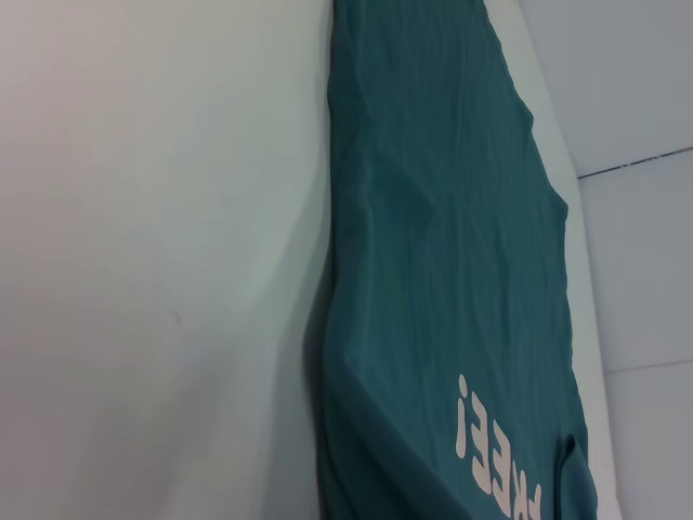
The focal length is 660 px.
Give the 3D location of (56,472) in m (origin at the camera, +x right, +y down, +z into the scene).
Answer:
(-0.057, 0.042, 0.134)

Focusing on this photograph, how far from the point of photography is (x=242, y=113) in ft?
0.75

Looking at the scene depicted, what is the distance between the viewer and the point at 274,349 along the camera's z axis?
0.21 m

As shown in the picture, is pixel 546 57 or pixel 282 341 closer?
pixel 282 341

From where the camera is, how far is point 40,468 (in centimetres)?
13.1

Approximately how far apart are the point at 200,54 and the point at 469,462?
250mm

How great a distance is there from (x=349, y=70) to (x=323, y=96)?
0.03 m

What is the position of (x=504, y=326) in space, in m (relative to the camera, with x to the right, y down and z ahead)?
(0.120, 0.045, 0.481)

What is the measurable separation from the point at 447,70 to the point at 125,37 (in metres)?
0.34

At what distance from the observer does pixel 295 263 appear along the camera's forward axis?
23.8 centimetres

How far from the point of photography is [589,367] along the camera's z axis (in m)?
0.85

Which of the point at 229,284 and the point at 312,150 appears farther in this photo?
the point at 312,150

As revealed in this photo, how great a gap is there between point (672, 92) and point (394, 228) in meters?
0.88

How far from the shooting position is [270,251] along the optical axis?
22.4 centimetres

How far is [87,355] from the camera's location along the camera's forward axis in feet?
0.48

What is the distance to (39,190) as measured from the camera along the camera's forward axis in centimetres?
14.5

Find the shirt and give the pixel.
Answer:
(455, 216)

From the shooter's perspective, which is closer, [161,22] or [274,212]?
[161,22]
